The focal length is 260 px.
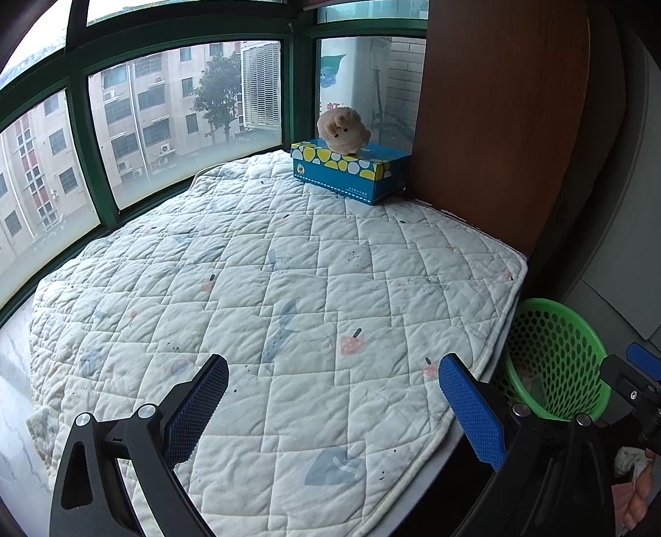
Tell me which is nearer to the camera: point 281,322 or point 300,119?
point 281,322

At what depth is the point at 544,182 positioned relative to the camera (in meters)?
0.316

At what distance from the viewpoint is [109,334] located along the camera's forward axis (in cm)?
25.8

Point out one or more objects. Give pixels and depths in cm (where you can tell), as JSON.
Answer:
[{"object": "blue tissue box", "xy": [354, 168], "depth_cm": 46.6}, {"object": "basket", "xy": [557, 355]}, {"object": "beige plush toy", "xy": [343, 129], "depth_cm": 41.4}, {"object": "white quilted mat", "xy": [264, 299], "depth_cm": 31.9}, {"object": "brown wooden panel", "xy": [502, 121], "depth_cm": 31.9}]

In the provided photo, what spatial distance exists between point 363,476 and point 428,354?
0.477ft

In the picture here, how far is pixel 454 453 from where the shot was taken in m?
0.185

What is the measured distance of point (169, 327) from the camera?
0.280m

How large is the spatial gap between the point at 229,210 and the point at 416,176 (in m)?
0.388

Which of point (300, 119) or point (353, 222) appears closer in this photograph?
point (353, 222)

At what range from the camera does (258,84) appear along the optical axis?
2.044 feet

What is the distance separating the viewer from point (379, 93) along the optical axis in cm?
90.8

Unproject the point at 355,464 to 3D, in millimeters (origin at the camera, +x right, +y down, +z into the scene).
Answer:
(22, 166, 176)

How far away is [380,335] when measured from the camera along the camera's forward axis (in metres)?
0.280

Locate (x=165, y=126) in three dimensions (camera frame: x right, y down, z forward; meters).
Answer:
(-0.417, -0.368, 0.495)

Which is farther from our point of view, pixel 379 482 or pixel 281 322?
pixel 281 322

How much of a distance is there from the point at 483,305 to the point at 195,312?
38.0 centimetres

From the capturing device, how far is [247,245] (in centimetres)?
40.3

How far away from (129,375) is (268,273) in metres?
0.234
